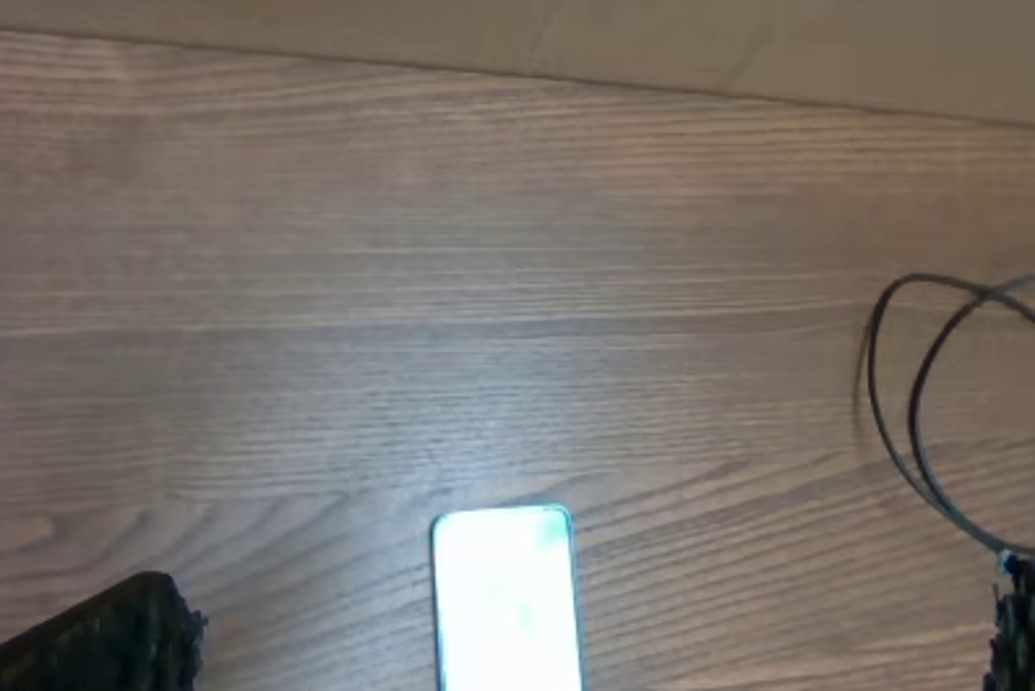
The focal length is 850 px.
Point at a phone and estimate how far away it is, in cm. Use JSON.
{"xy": [504, 548], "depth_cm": 45.7}
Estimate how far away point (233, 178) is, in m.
0.468
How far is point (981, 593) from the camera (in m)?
0.570
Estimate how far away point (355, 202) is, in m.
0.489
